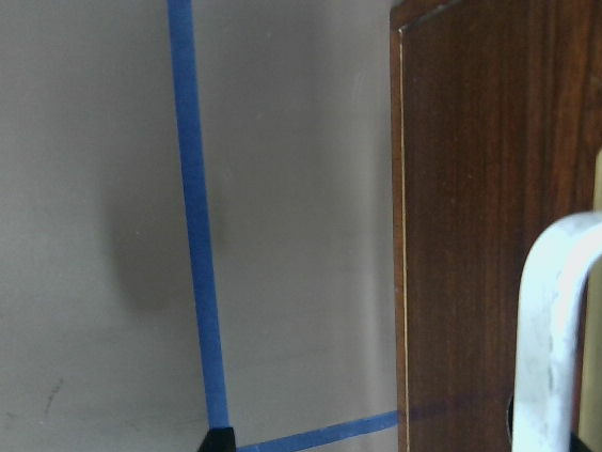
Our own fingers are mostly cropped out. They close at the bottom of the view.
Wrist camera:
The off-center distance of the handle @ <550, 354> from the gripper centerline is 37 mm to the right.
